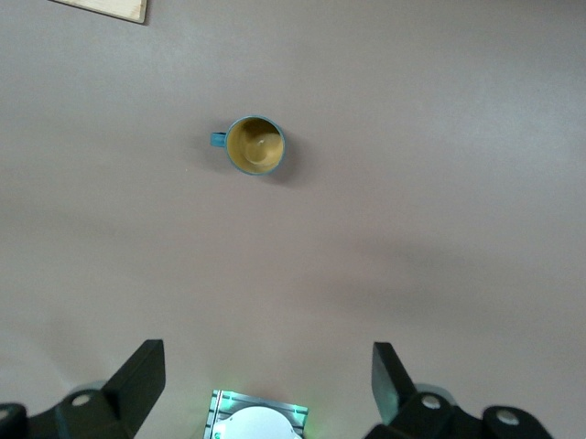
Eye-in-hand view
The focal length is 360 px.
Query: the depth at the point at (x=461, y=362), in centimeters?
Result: Close to 68.0 centimeters.
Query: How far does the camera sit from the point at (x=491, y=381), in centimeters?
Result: About 69.1 centimeters from the camera.
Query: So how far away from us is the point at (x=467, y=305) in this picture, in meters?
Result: I'd say 0.648 meters.
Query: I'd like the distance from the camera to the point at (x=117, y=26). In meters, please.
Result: 0.534 meters or so.
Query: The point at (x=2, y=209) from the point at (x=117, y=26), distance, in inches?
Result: Approximately 14.8 inches.
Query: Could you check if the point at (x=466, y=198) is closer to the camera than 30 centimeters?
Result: No.
